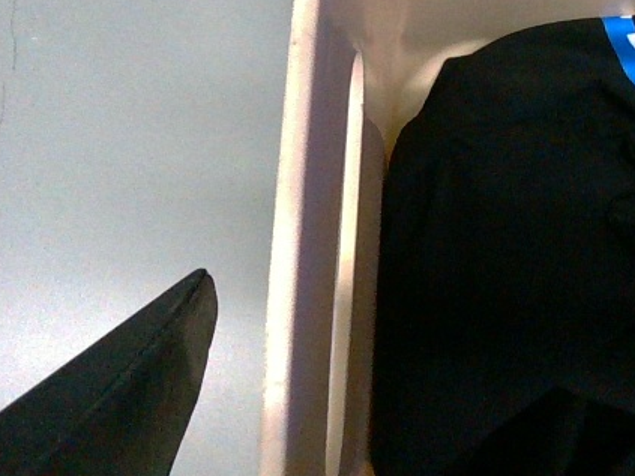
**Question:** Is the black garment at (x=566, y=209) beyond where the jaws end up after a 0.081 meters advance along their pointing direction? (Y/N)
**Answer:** Y

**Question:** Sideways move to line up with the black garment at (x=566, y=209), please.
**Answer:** The lateral offset of the black garment at (x=566, y=209) from the gripper fingertips is 5.8 centimeters right.

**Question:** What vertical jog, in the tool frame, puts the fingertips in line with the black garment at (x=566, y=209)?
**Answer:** The TCP, moving up or down in the gripper's frame to center on the black garment at (x=566, y=209), needs to go 6.5 centimeters down.

